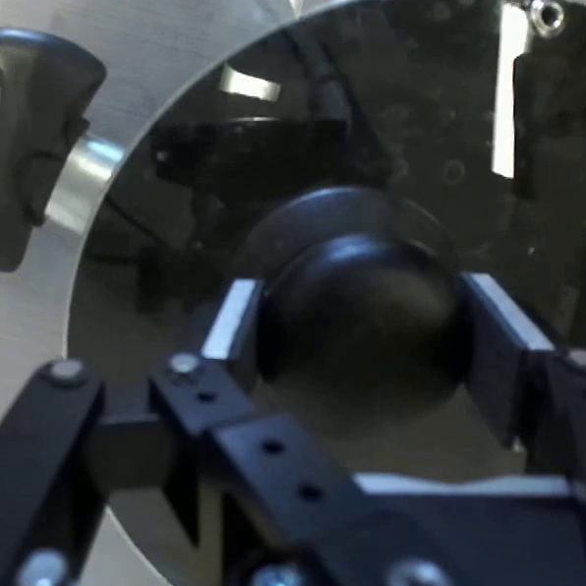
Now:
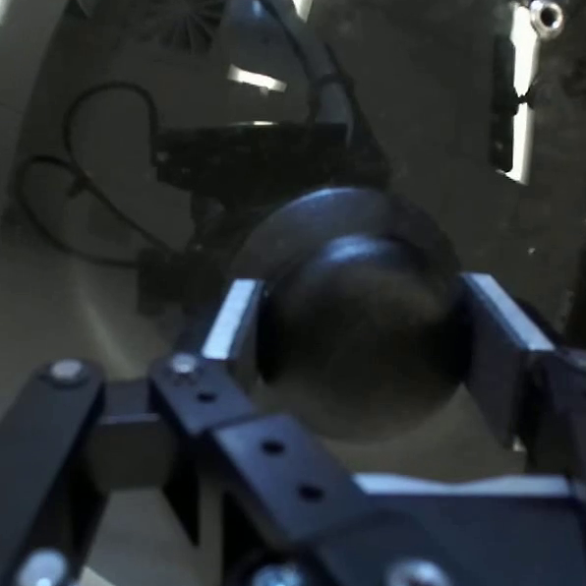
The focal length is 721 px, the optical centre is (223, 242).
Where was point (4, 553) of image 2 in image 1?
on the gripper
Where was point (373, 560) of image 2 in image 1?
on the gripper
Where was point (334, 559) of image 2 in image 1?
on the gripper
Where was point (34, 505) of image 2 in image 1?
on the gripper
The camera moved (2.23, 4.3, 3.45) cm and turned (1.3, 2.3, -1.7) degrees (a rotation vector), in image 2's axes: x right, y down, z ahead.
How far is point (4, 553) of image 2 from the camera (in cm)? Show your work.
In image 1: it moves with the camera, so can't triangulate
Depth by eye ≈ 8.1 cm
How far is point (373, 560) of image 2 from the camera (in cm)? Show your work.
In image 1: it moves with the camera, so can't triangulate
Depth by eye ≈ 7.3 cm
